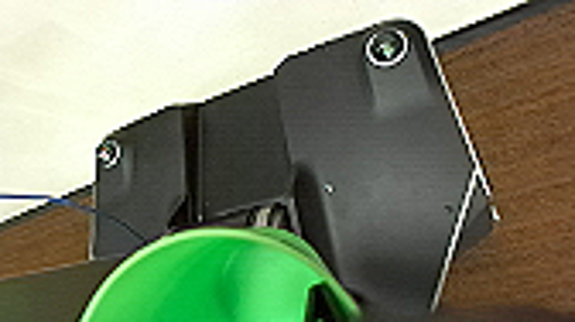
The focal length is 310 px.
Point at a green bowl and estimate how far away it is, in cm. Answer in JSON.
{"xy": [207, 275], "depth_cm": 16.6}
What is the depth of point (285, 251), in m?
0.113
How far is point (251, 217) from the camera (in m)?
0.379
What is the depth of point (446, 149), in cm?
38.2
